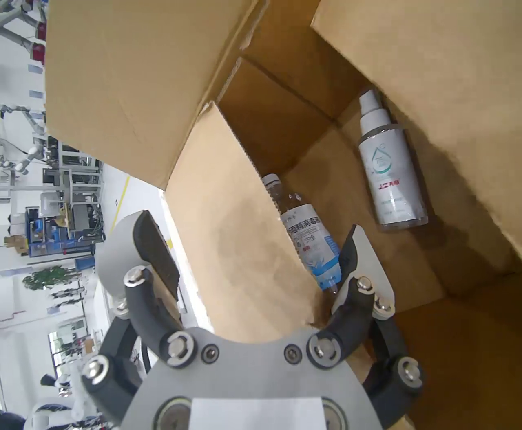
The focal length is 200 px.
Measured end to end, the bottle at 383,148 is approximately 136 millimetres.
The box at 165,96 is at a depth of 156 millimetres.
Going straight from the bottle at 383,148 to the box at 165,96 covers 196 millimetres.
